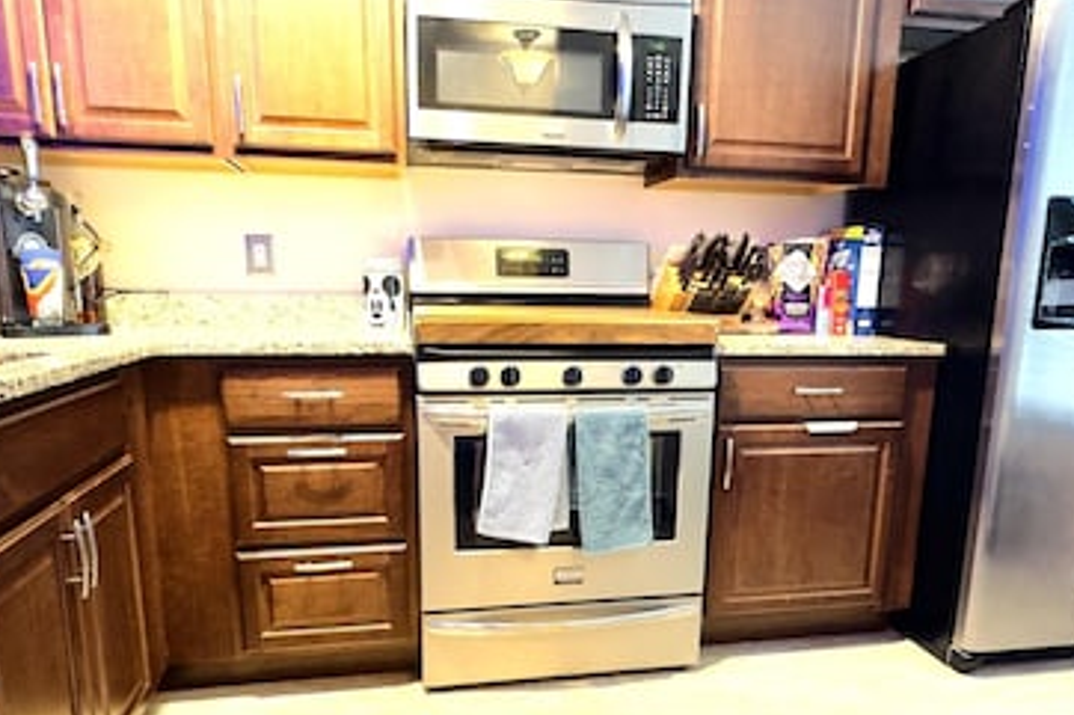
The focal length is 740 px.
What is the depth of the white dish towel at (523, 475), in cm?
186.8
